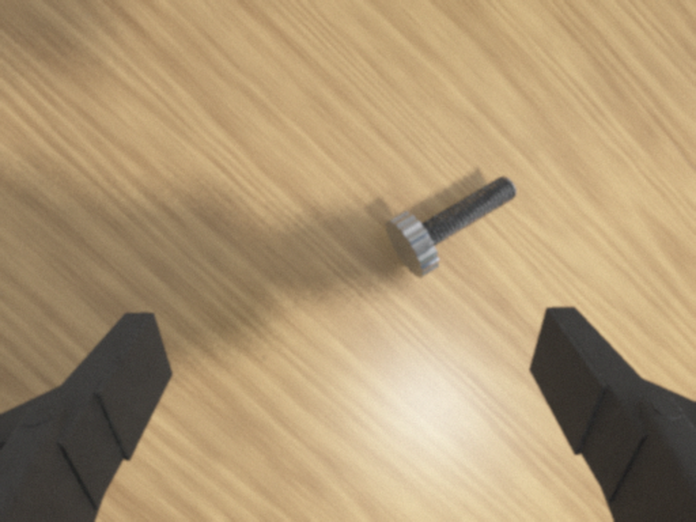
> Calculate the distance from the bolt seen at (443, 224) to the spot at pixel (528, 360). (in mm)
About 83 mm.
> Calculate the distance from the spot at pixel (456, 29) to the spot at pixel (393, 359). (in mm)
About 160 mm.
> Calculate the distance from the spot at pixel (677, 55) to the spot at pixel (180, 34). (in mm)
About 247 mm.
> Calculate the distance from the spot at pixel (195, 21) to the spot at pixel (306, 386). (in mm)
About 169 mm.
